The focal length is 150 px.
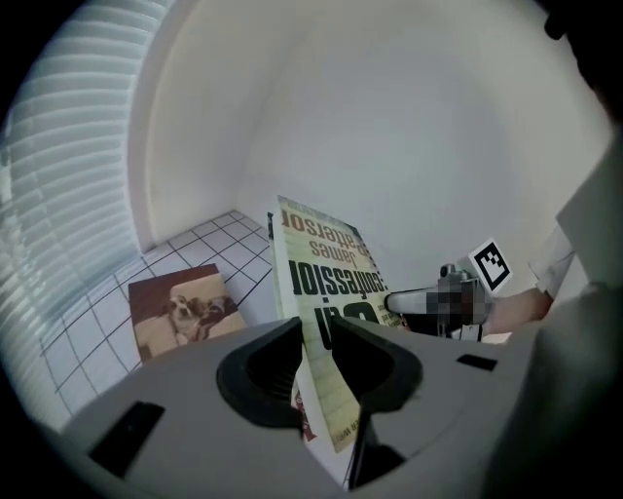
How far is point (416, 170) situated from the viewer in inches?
10.89

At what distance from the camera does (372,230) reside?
37.7cm

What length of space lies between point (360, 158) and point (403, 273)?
344 mm

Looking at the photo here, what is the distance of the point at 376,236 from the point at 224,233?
1.338 ft

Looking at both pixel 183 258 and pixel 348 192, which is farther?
pixel 348 192

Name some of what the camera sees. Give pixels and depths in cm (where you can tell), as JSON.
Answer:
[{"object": "brown book", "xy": [180, 311]}, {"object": "page block", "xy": [316, 362], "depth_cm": 9.2}]

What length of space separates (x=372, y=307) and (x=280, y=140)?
41.4 centimetres

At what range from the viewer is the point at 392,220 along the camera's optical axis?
1.146ft

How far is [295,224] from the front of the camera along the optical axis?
0.465 feet

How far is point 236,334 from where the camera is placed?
0.07 m

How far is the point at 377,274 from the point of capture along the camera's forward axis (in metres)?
0.17

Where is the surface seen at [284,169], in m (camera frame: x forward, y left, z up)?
(0.361, 0.076, 0.212)

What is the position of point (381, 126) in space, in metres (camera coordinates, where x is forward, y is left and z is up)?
(0.256, -0.153, 0.275)

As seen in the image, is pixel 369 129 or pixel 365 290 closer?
pixel 365 290

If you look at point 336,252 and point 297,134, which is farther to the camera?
point 297,134

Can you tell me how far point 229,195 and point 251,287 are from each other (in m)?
0.29

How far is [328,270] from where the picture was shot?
134 millimetres

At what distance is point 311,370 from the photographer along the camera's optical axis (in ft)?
0.28
